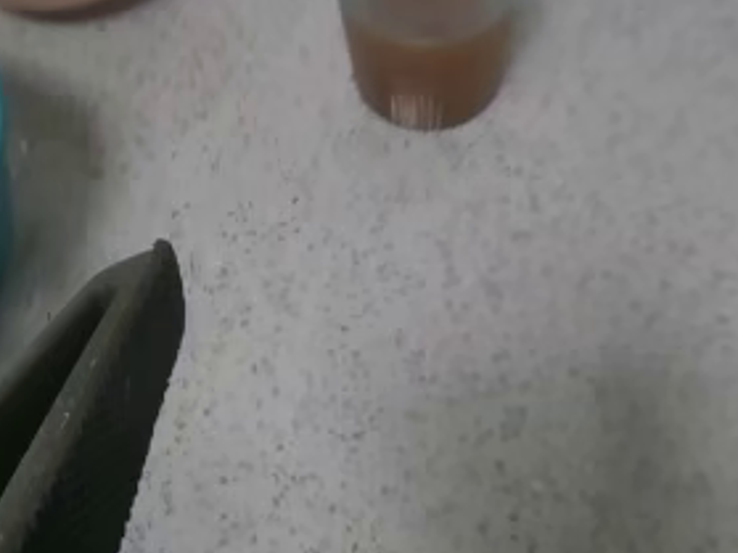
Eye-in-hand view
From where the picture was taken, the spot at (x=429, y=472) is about 32 cm away.
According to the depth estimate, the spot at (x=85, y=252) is 38 cm from the camera.
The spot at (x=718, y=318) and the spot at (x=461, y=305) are 11 cm apart.
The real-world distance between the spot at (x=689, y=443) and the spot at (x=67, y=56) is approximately 34 cm.
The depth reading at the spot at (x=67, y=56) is 44 cm.
